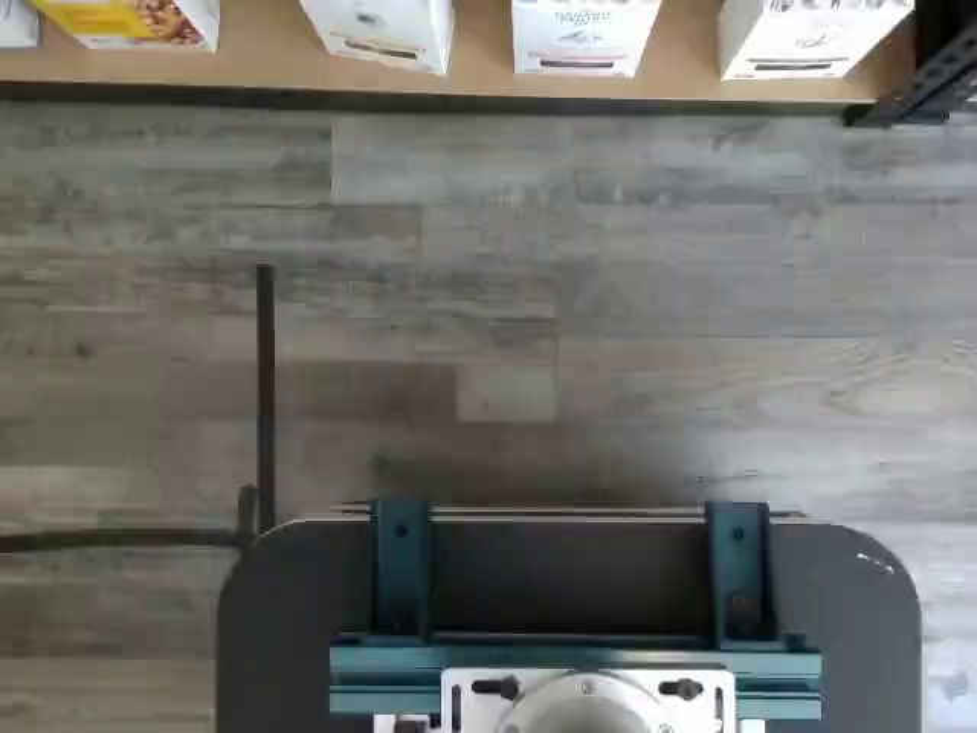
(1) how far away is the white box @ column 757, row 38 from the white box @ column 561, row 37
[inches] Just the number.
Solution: 6.6
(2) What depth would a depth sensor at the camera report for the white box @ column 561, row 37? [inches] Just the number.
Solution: 31.8
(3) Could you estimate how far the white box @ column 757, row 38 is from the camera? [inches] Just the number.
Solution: 31.4
